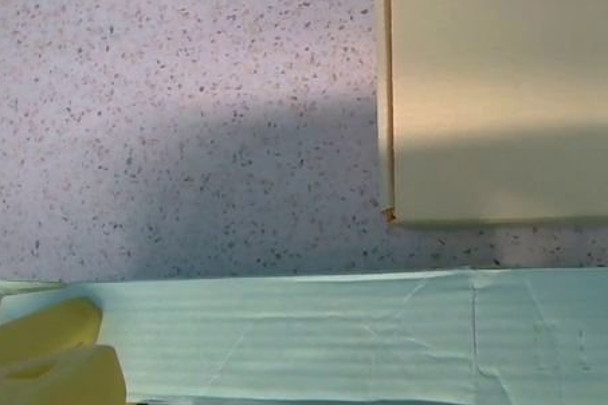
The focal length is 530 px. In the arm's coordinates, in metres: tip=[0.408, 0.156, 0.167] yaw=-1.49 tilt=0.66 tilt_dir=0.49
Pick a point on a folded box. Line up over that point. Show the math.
Folded box: pixel (587, 77)
Spot straight below the gripper: (436, 328)
Gap right in the image ~ 0.047 m
Gap up in the image ~ 0.082 m
Image right, in the arm's axes = (cos(yaw), sin(yaw)) = (cos(-1.49), sin(-1.49)) = (0.081, -0.997)
Image up, in the arm's axes = (-sin(yaw), cos(yaw)) = (0.997, 0.081)
Move = gap right * image right + gap up * image up = 0.047 * (0.081, -0.997) + 0.082 * (0.997, 0.081) = (0.086, -0.040) m
Goal = tip + move = (0.408, 0.156) + (0.086, -0.040) = (0.494, 0.116) m
Distance to move = sqrt(0.086**2 + (-0.040)**2) = 0.095 m
Lined up already (within 0.02 m)? 0.095 >= 0.02, so no
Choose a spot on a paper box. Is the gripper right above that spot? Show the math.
Paper box: pixel (385, 337)
Spot straight below the gripper: (436, 328)
Gap right in the image ~ -0.013 m
Gap up in the image ~ -0.003 m
Image right, in the arm's axes = (cos(yaw), sin(yaw)) = (cos(-1.49), sin(-1.49)) = (0.081, -0.997)
Image up, in the arm's axes = (-sin(yaw), cos(yaw)) = (0.997, 0.081)
Move = gap right * image right + gap up * image up = -0.013 * (0.081, -0.997) + (-0.003) * (0.997, 0.081) = (-0.004, 0.013) m
Goal = tip + move = (0.408, 0.156) + (-0.004, 0.013) = (0.404, 0.169) m
Distance to move = sqrt((-0.004)**2 + 0.013**2) = 0.014 m
Lined up (within 0.02 m)? 0.014 < 0.02, so yes
